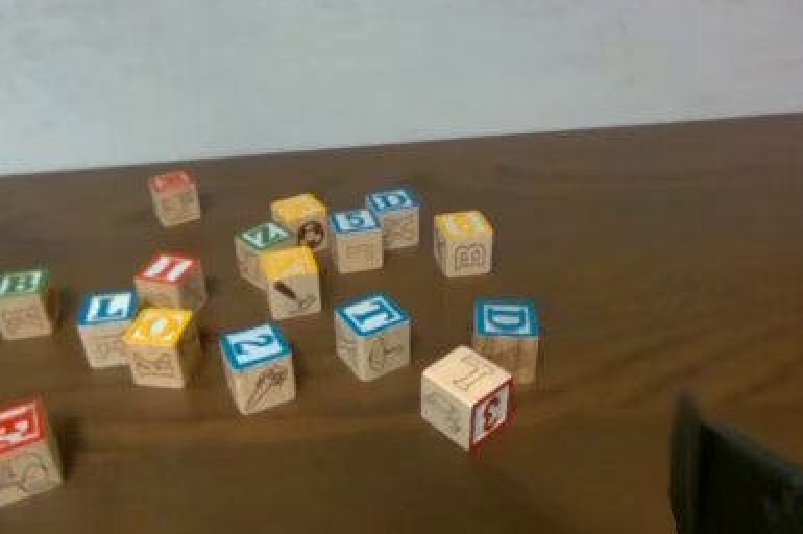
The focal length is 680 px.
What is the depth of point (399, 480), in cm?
29.8
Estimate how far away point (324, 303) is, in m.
0.414
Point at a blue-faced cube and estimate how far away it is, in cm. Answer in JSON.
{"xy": [372, 330], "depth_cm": 34.1}
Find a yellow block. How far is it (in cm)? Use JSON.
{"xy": [159, 326], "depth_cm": 35.2}
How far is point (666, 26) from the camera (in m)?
0.584
